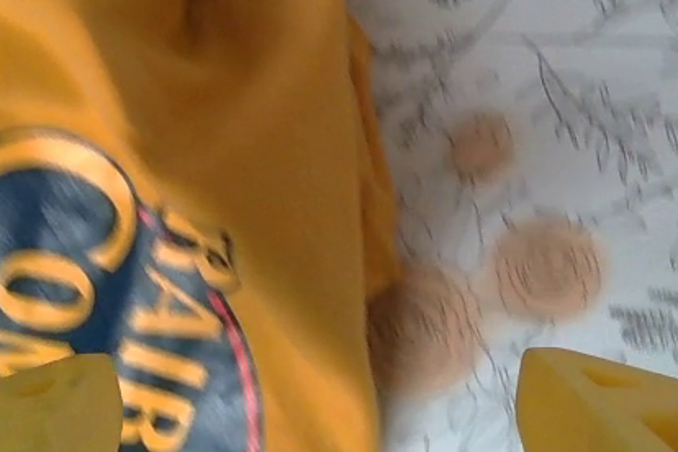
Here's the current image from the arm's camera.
- For the dark logo to be deleted by the crop, which half of the frame should be trimmed off, left or right?
- left
- Which side of centre would the orange t-shirt @ (53,215) appear on in a copy of this photo wrongly mirrored left-to-right once, right or left?
- right
